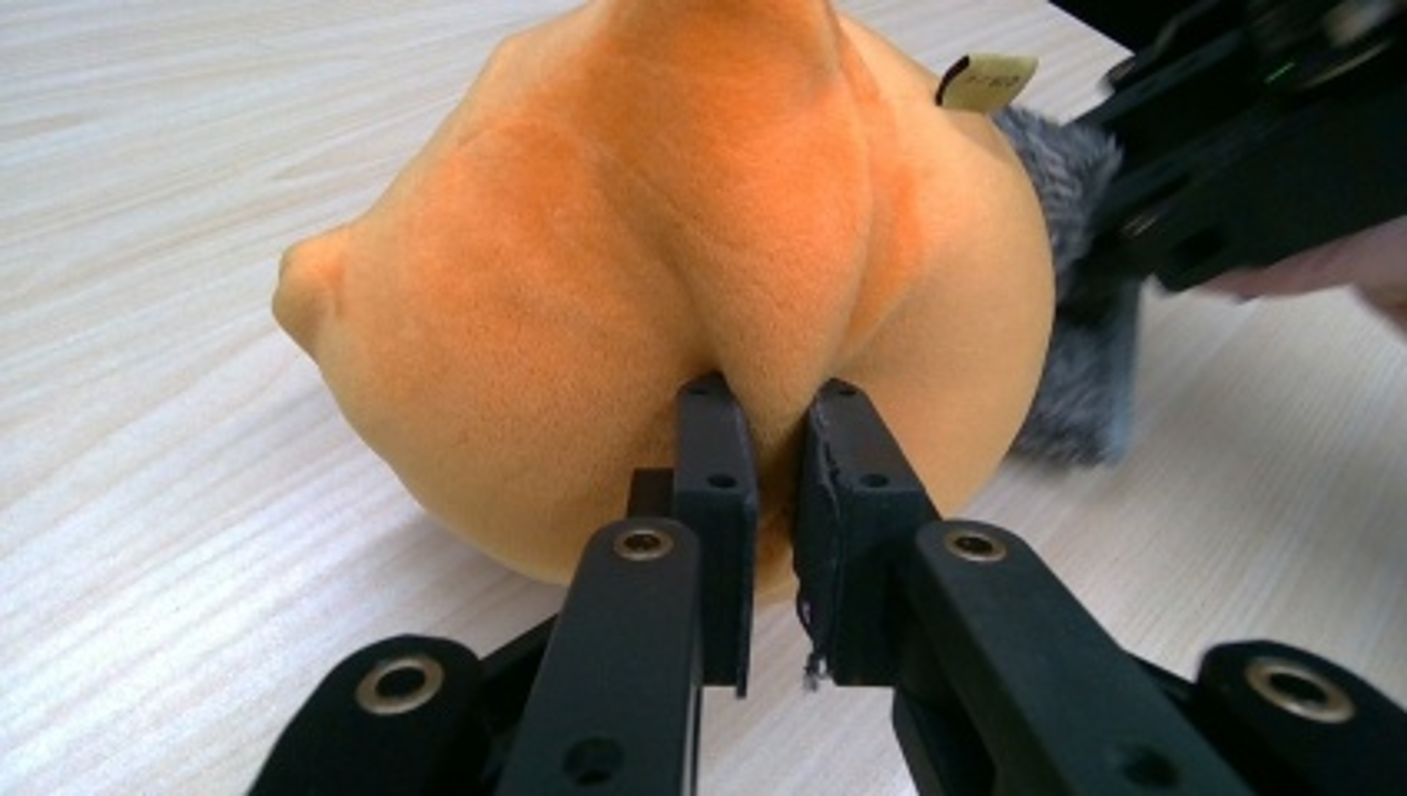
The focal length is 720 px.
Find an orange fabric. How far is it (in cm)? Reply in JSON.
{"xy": [665, 250], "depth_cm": 10.2}
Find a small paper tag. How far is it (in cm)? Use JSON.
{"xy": [990, 74], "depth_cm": 12.9}
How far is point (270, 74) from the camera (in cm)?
26.3
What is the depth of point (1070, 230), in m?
0.179
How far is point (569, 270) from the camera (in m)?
0.103
